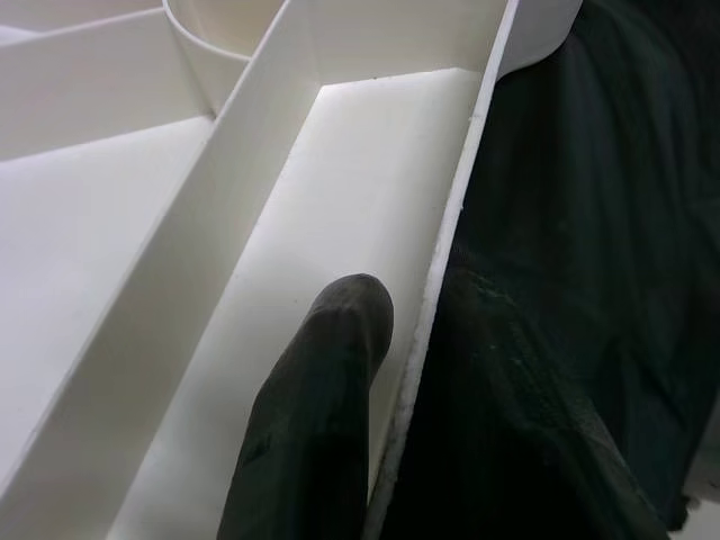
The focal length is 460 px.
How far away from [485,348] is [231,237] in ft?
0.354

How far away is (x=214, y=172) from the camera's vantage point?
0.137m

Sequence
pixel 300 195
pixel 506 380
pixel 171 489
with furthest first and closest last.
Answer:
pixel 300 195
pixel 171 489
pixel 506 380

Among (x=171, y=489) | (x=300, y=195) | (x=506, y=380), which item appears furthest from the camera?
(x=300, y=195)

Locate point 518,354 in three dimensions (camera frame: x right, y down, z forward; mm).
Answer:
(20, 11, 61)

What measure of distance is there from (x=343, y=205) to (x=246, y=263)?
3.9 cm

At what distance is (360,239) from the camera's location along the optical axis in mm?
152

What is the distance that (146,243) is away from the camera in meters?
0.115

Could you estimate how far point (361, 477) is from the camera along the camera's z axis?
6.4cm

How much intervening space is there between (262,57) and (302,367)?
12.4cm

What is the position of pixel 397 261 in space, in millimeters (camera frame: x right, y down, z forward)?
(10, -3, 143)

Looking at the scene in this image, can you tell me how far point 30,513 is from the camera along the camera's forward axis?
0.309ft

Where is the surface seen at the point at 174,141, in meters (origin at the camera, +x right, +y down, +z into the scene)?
(-0.084, -0.057, 0.201)

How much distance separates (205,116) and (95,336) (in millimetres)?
134

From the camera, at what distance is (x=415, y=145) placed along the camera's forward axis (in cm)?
16.9

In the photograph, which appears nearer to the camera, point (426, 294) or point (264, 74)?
point (426, 294)

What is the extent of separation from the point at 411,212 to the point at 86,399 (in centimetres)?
10.5

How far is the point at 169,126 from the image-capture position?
0.205 meters

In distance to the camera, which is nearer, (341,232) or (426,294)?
(426,294)

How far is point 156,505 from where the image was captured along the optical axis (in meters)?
0.120

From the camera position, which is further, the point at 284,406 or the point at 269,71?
the point at 269,71

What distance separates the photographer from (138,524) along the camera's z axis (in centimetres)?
11.8
